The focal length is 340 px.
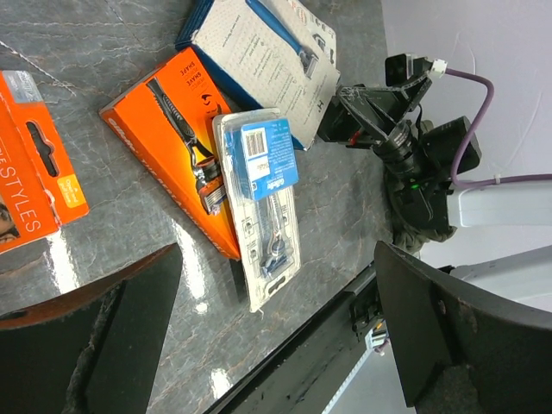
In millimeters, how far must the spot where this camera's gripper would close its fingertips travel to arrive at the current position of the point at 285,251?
224

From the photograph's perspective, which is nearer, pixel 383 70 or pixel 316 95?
pixel 316 95

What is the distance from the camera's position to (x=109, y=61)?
259 mm

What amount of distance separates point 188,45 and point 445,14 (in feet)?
2.161

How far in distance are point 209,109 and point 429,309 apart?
265mm

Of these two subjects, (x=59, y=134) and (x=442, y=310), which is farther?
(x=59, y=134)

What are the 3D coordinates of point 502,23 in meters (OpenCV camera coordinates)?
(0.440, -0.367, 0.664)

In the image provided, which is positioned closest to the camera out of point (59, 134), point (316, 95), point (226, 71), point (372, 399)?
point (59, 134)

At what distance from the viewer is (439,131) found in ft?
1.473

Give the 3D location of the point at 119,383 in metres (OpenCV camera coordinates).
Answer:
(-0.045, 0.048, 0.092)

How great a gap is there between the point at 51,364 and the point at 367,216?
0.603 m

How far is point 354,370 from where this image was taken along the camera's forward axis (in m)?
0.552

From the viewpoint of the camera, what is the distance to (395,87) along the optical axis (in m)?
0.394

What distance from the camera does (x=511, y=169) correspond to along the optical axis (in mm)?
713

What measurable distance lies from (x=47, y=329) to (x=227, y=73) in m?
0.291

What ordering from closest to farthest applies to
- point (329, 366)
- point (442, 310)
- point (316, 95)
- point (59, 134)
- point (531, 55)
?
point (442, 310) < point (59, 134) < point (316, 95) < point (329, 366) < point (531, 55)

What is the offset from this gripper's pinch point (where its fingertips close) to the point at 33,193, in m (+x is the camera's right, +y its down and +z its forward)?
(-0.144, -0.027, 0.047)

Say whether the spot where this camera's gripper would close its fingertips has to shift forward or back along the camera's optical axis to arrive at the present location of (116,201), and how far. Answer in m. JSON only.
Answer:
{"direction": "forward", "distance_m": 0.110}

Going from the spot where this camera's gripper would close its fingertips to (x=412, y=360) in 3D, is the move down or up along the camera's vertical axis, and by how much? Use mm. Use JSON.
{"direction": "down", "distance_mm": 30}

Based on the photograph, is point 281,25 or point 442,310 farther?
point 281,25

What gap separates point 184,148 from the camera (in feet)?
0.932

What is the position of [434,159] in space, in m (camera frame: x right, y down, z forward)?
(0.211, -0.068, 0.462)

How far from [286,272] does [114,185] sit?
0.211 m

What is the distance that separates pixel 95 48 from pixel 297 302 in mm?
346

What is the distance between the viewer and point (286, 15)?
0.351 meters

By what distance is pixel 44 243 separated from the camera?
220 mm

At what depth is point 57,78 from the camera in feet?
0.753
